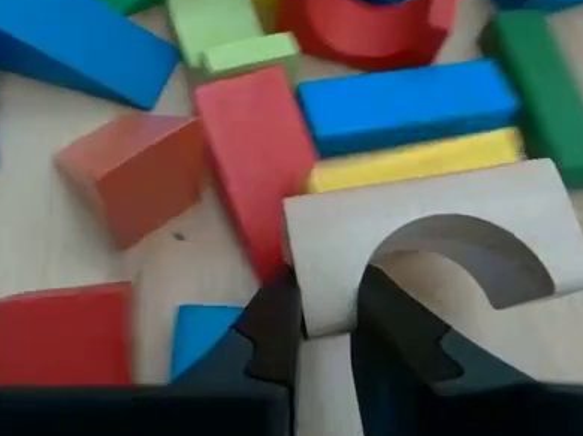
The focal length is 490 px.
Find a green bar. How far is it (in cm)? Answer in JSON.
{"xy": [559, 126], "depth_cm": 16.5}
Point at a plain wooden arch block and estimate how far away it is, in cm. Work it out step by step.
Pixel: (489, 215)
Edges: (296, 268), (578, 224)
Size in pixels = sqrt((578 - 296)**2 + (268 - 224)**2) = 285 px
Real size ~ 6.0 cm
Distance = focal length * real size / size in pixels = 490 * 6.0 / 285 = 10.3 cm
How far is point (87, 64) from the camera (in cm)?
16.0
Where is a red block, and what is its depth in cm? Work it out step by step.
Pixel: (247, 108)
Edges: (220, 187), (314, 159)
Size in pixels = sqrt((314 - 220)**2 + (187 - 159)**2) = 98 px
Real size ~ 2.9 cm
Distance = focal length * real size / size in pixels = 490 * 2.9 / 98 = 14.5 cm
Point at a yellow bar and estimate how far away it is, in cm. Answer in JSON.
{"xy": [470, 153], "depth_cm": 14.8}
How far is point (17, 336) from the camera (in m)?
0.109
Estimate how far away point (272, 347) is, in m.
0.068
